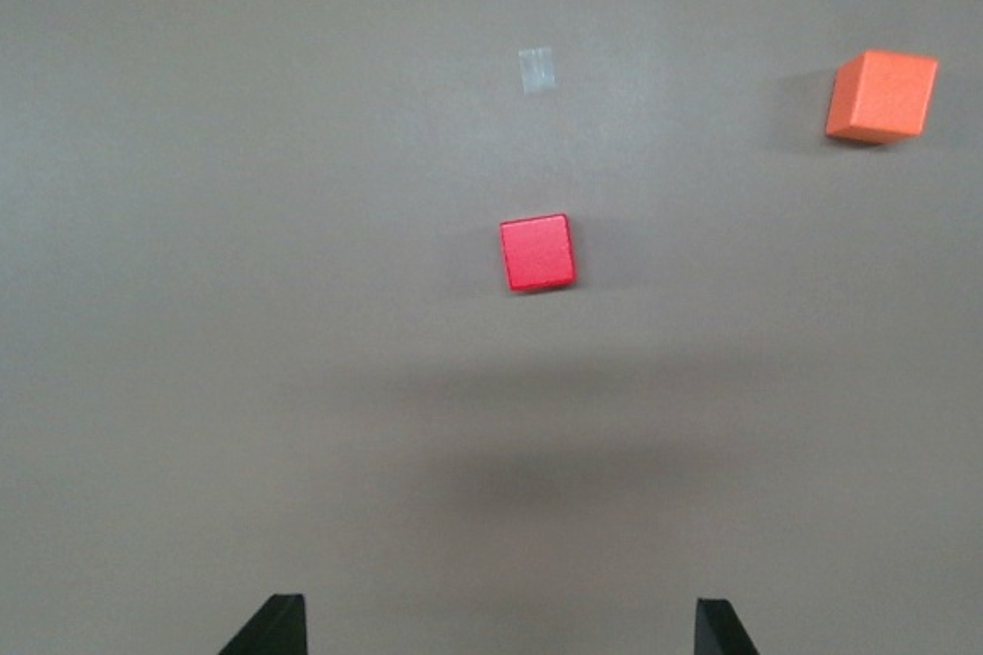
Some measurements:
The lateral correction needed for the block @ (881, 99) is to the right.
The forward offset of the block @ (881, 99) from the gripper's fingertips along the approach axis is 0.302 m.
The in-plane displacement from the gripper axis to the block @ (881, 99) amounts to 0.240 m right and 0.216 m up.
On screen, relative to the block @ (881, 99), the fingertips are lower.
